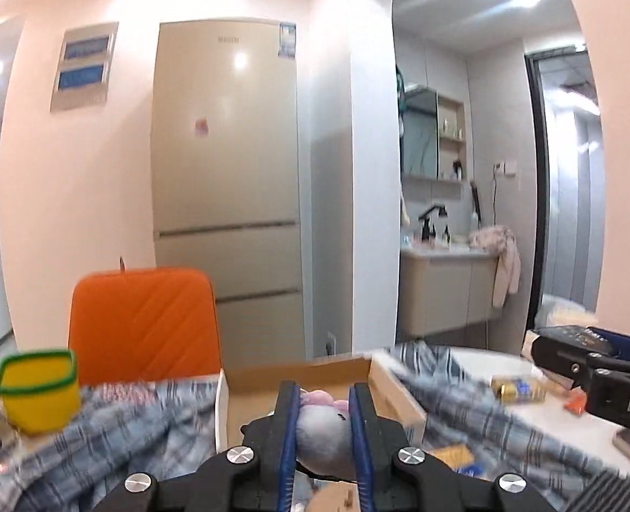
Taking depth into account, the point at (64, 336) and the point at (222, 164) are 1.20 metres apart.
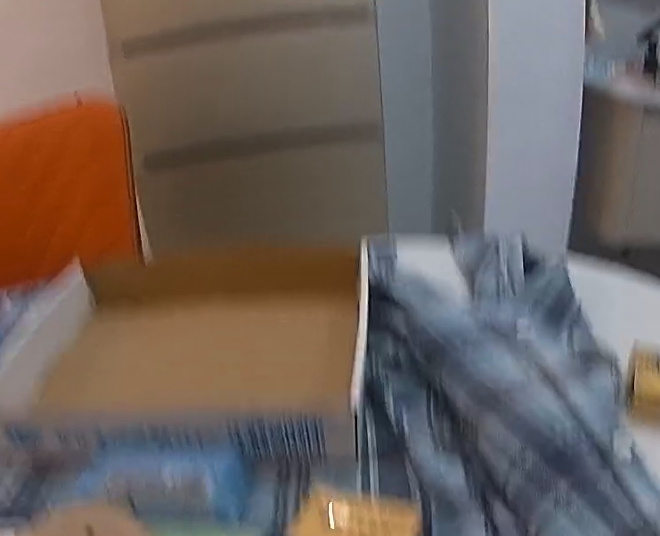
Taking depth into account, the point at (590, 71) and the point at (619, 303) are 1.27 metres apart.
